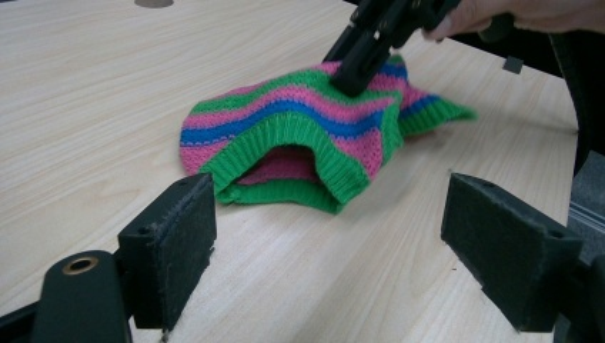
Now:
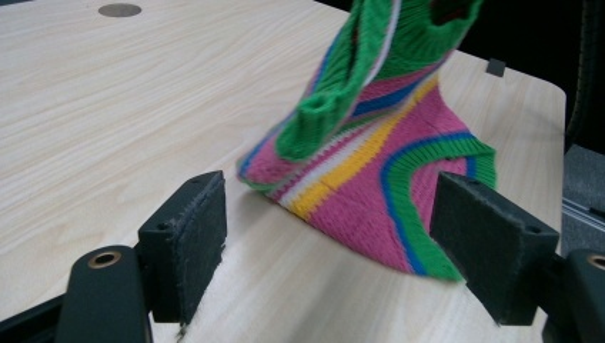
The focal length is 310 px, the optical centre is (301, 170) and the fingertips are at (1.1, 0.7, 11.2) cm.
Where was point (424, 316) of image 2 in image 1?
[429, 278]
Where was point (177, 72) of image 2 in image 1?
[205, 57]
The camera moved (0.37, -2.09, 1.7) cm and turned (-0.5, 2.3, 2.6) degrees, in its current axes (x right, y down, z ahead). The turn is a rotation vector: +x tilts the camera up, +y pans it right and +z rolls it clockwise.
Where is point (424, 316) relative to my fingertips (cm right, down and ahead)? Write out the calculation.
Match in image 1: (429, 278)
Lens distortion: small
With the camera's turn undone = (429, 278) rotated by (0.5, -2.3, -2.6) degrees = (419, 268)
Shift in y = 268 - 316 = -48 px
Pixels from centre = 268 - 170 = 98 px
Depth = (focal length * move down - pixels from centre * move ahead) / shift = (310 * (-2.09) - 98 * 1.7) / (-48) = (-647.9 - 166.6) / (-48) = -814.5 / (-48) = 17.0 cm
Right of the camera = (x - centre x) * depth / focal length = (424 - 301) * 17.0 / 310 = 6.7 cm
Down from the camera = (y - centre y) * depth / focal length = (316 - 170) * 17.0 / 310 = 8.0 cm
Offset = (right, down, depth) - fingertips = (6.7, 8.0, 17.0) - (1.1, 0.7, 11.2) = (5.6, 7.3, 5.8) cm
Between the fingers? no
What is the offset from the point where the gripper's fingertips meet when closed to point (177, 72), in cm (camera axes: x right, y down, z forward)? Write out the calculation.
Match in image 1: (205, 57)
Lens distortion: small
With the camera's turn undone = (205, 57) rotated by (0.5, -2.3, -2.6) degrees = (186, 57)
Shift in y = 57 - 72 = -15 px
Pixels from centre = 57 - 170 = -113 px
Depth = (focal length * move down - pixels from centre * move ahead) / shift = (310 * (-2.09) - (-113) * 1.7) / (-15) = (-647.9 - (-192.1)) / (-15) = -455.8 / (-15) = 30.4 cm
Right of the camera = (x - centre x) * depth / focal length = (177 - 301) * 30.4 / 310 = -12.2 cm
Down from the camera = (y - centre y) * depth / focal length = (72 - 170) * 30.4 / 310 = -9.6 cm
Offset = (right, down, depth) - fingertips = (-12.2, -9.6, 30.4) - (1.1, 0.7, 11.2) = (-13.3, -10.3, 19.2) cm
Between the fingers? no
